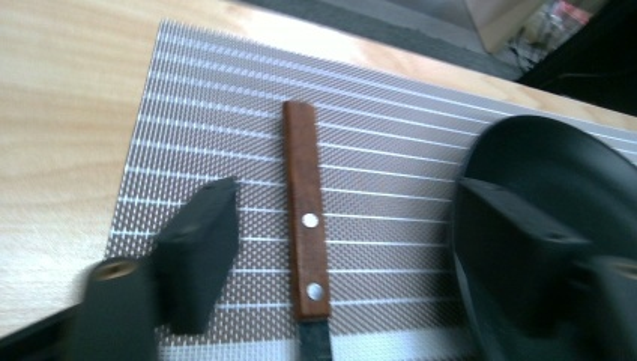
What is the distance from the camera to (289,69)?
18.1 centimetres

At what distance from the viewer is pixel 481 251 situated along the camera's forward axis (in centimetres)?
8.7

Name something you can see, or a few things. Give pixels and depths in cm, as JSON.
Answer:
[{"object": "knife", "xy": [304, 226], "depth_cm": 13.0}, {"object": "black pan", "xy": [555, 173], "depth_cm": 20.3}, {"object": "striped mat", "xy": [376, 158], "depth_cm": 17.4}]

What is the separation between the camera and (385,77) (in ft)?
0.684

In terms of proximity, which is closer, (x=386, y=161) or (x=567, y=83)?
(x=386, y=161)

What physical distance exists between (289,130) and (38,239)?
100mm

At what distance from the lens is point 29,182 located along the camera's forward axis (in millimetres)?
113

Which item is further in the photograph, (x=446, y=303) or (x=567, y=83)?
(x=567, y=83)

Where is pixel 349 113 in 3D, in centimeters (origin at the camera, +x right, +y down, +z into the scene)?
(1.8, -3.7, 18.2)

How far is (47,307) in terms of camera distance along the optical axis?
9.9 cm

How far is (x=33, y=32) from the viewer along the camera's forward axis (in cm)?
13.9

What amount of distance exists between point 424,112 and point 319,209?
0.113 metres

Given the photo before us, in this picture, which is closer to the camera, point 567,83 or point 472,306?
point 472,306

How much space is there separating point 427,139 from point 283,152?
9.3cm

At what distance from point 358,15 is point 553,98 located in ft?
4.205

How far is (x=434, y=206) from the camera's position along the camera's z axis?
0.173 meters

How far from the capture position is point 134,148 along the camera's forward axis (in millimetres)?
131

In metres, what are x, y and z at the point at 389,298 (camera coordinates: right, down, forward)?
(0.031, 0.051, 0.140)
